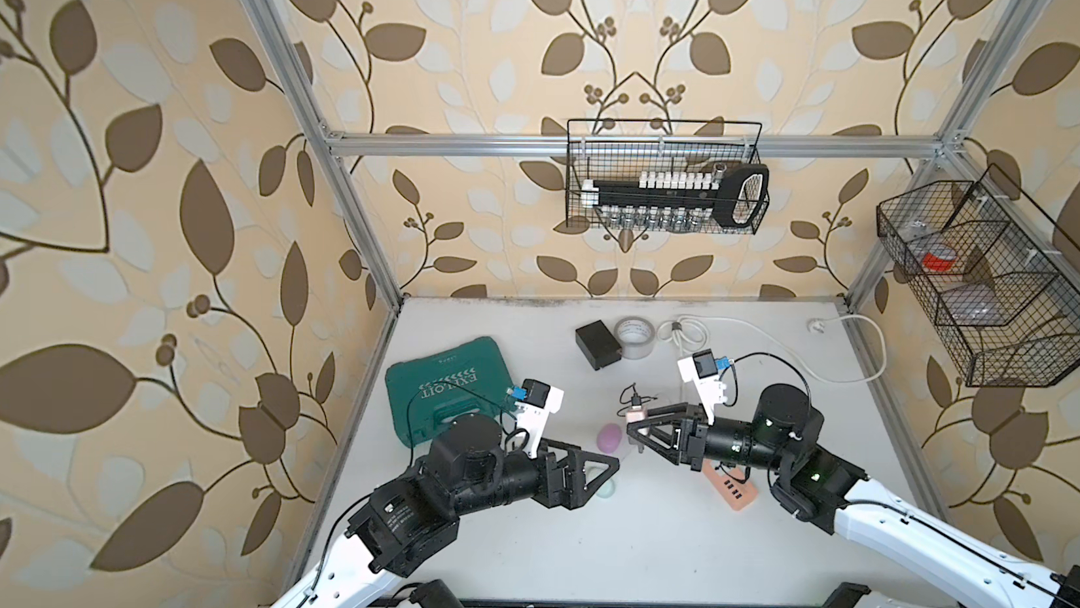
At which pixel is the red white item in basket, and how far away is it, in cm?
(936, 263), 82.1 cm
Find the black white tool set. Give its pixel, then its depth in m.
(738, 196), 0.849 m
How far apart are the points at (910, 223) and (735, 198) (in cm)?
32.8
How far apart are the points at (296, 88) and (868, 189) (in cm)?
112.4
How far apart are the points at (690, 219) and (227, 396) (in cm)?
81.1
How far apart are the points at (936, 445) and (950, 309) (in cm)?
39.3
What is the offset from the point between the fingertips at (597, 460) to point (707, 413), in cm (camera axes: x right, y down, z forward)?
13.9, -6.8, -3.7
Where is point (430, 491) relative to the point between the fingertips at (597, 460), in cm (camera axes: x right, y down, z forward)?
-17.9, 0.3, -13.2
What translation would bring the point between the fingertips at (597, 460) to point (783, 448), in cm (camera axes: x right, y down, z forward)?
21.7, -3.2, -8.0
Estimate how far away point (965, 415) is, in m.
0.899
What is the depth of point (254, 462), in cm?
77.6
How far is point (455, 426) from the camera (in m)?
0.493
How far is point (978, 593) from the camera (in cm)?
44.0
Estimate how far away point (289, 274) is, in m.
0.849
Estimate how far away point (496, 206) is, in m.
1.053
